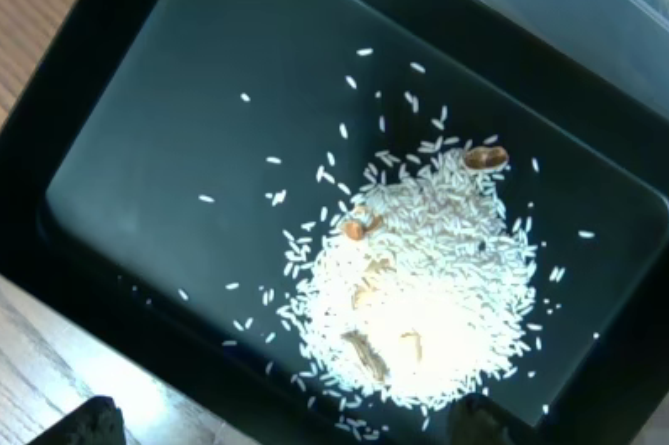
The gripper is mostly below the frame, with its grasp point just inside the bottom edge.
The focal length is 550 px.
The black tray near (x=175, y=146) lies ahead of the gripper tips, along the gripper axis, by 169 mm.
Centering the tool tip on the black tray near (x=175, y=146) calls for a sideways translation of 48 mm left.
